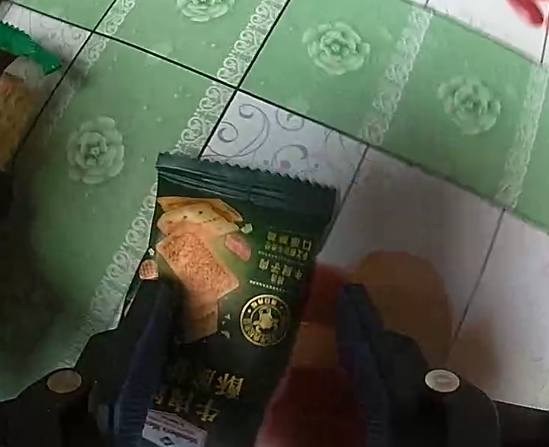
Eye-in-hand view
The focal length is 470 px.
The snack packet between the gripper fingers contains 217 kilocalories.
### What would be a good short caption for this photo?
A gripper reaches for a dark snack packet on a green and white floral surface.

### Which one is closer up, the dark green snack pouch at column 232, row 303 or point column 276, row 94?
The dark green snack pouch at column 232, row 303.

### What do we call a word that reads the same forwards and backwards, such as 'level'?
A word that reads the same in both directions is called a palindrome.

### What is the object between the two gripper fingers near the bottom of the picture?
It is a dark green snack packet with crackers pictured on it.

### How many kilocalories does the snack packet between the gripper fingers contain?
The snack packet contains 217 kilocalories.

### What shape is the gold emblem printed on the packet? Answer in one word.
Round

